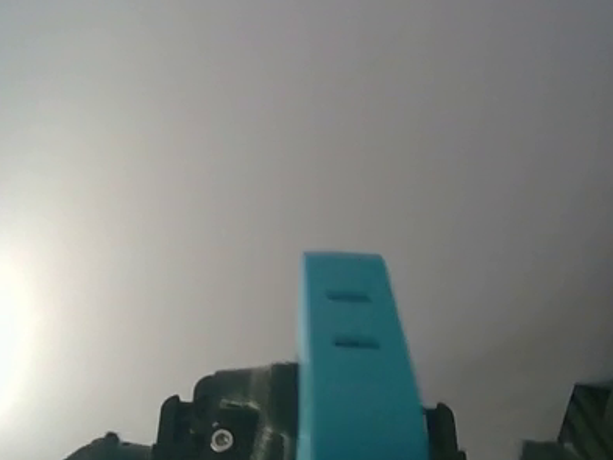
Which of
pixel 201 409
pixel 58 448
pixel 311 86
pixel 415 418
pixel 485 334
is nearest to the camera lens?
pixel 415 418

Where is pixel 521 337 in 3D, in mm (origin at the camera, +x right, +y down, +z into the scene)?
(240, 120, 675)

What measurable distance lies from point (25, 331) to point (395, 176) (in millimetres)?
474

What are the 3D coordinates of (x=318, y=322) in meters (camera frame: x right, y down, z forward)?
(0.002, 0.015, 0.101)

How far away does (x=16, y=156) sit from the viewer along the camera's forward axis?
67.3cm

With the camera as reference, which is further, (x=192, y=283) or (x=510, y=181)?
(x=192, y=283)

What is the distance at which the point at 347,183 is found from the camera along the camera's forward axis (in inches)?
25.59

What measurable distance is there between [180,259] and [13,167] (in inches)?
8.27

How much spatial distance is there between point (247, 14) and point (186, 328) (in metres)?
0.350

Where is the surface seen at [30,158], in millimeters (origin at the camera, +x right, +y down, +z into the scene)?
(-303, -79, 672)

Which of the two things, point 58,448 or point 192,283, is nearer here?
point 192,283

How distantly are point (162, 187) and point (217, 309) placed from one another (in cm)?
15.0

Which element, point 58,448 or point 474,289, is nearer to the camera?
point 474,289

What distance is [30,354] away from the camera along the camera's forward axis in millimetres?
735

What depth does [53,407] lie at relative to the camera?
0.752m

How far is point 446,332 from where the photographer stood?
683 millimetres

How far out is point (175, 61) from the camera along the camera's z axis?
0.633 meters

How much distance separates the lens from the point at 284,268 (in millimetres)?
679

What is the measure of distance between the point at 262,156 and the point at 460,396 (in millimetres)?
356

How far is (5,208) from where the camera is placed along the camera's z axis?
2.261 feet

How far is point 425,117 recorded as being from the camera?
627mm

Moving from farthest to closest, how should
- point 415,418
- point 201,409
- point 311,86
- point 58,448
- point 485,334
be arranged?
1. point 58,448
2. point 485,334
3. point 311,86
4. point 201,409
5. point 415,418

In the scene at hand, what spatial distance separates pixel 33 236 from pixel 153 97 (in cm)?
21.6
